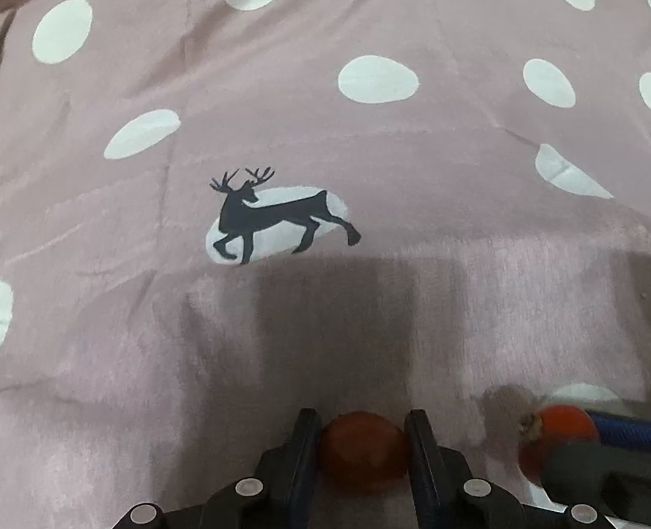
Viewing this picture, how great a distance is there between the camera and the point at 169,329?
0.113m

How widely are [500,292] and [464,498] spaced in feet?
0.290

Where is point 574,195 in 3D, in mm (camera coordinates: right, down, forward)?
(144, -48, 174)

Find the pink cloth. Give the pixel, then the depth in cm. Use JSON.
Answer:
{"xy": [425, 191], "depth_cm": 18.9}

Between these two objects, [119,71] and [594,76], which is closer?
[119,71]

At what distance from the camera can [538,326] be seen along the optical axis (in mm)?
129

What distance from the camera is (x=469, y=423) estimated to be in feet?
0.375

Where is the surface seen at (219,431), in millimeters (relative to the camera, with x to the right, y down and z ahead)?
(-33, 49, 97)

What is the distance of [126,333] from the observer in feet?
0.415

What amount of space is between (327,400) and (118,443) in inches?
2.93

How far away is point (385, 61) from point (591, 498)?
1.102 ft

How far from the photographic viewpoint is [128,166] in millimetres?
228

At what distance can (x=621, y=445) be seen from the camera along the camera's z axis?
0.073 meters

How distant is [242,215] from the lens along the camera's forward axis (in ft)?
0.592

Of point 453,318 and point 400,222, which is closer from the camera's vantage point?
point 453,318

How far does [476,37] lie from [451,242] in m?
0.305

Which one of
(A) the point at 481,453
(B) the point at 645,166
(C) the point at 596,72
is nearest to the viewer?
(A) the point at 481,453

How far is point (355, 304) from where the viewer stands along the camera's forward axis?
0.124m
